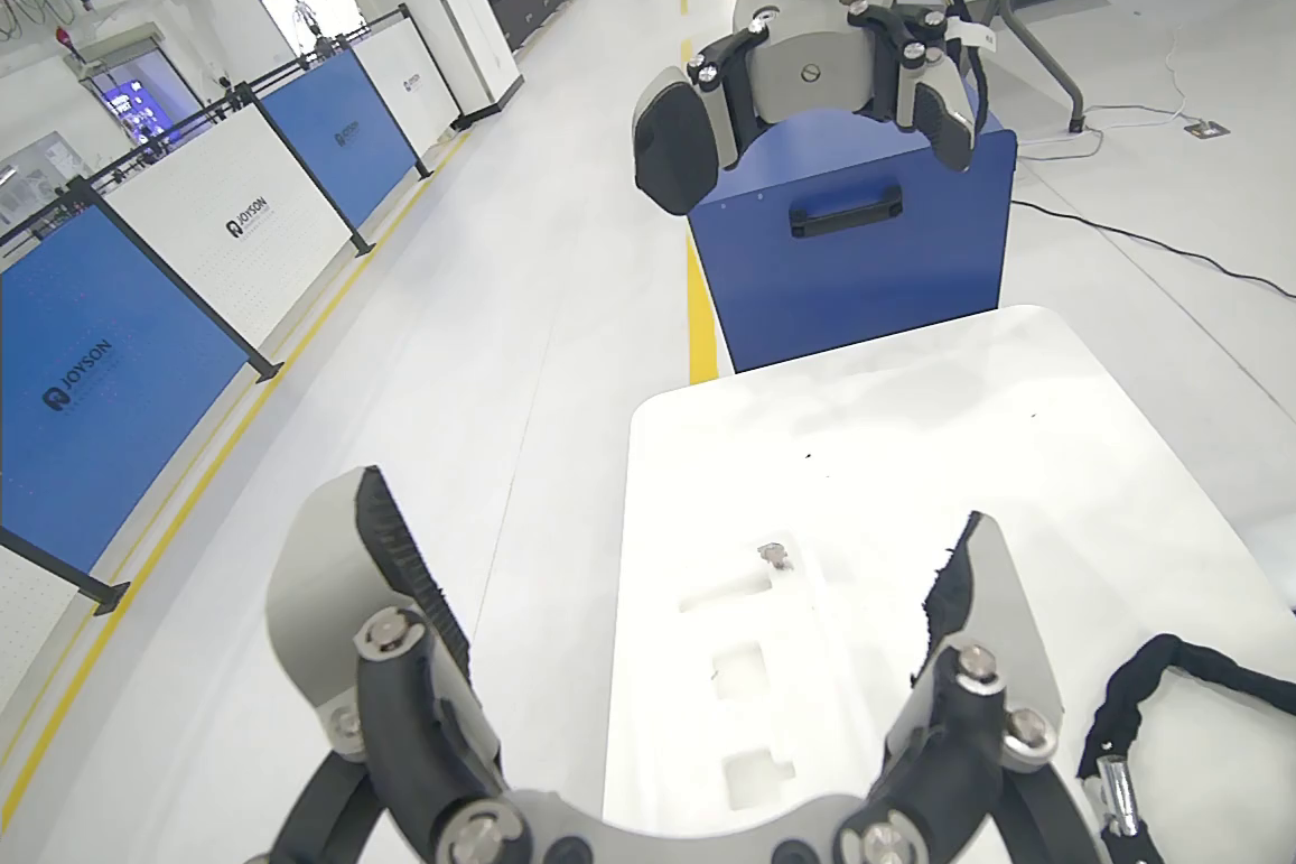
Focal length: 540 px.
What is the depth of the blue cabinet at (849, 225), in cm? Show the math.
Actual size ≈ 40.2 cm
Endpoints: (702, 262), (1010, 185)
Size in the image = √((1010 − 702)² + (262 − 185)²) = 317 px
Distance = focal length × actual size ÷ size in the image = 540 × 40.2 ÷ 317 = 68.5 cm
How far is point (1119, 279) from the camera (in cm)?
153.0
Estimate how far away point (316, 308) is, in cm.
336.5
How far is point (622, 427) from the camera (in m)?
1.77
